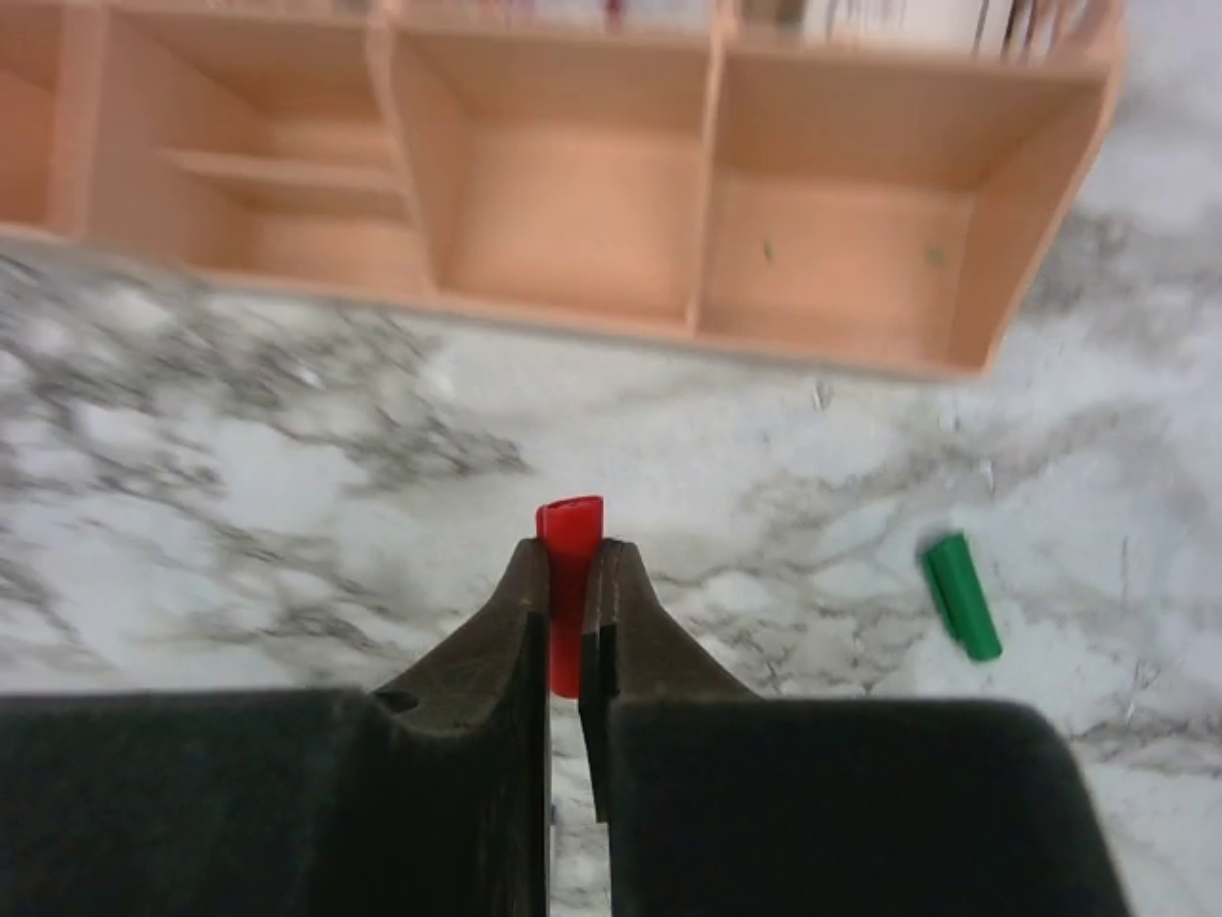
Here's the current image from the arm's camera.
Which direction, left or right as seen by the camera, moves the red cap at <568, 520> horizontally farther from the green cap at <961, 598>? Left
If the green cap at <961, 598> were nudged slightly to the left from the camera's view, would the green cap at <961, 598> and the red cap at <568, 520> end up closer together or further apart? Closer together
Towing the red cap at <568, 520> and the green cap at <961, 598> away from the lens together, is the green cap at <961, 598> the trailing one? No
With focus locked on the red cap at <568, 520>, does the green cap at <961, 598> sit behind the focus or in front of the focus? Behind the focus
